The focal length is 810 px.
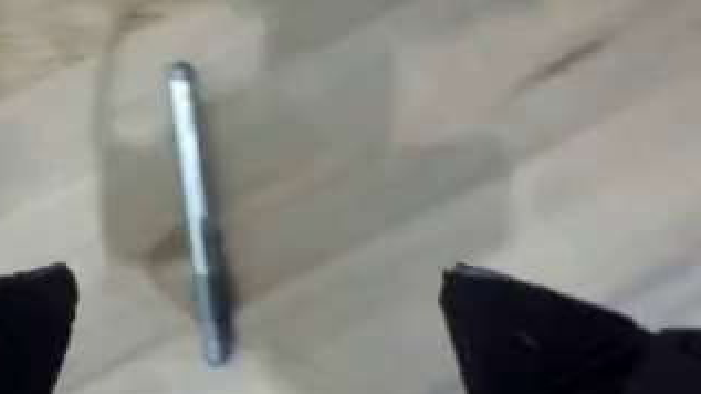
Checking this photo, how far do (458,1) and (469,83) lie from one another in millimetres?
38

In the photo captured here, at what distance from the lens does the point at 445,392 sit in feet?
1.33

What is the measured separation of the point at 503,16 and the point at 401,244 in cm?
11.7

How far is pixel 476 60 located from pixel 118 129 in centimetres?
17.2

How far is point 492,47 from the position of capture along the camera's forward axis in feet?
1.30

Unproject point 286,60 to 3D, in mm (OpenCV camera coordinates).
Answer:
(-31, -63, 379)

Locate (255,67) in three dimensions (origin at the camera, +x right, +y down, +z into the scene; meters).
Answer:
(-0.045, -0.060, 0.377)

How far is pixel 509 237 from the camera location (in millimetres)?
405

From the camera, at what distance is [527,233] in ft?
1.33

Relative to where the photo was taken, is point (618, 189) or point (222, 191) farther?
point (618, 189)

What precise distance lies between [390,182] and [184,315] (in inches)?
4.62

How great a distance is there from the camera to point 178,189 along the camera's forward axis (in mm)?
375

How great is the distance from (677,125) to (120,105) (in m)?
0.27

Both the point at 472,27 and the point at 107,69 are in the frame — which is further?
the point at 472,27

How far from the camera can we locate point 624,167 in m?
0.41

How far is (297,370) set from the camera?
39.2cm

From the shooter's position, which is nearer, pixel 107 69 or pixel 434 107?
pixel 107 69

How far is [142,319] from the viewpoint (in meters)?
0.38

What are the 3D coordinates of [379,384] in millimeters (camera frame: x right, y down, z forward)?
(13, 92, 400)

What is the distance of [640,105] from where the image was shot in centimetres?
41.0

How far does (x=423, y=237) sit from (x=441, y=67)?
0.08 metres
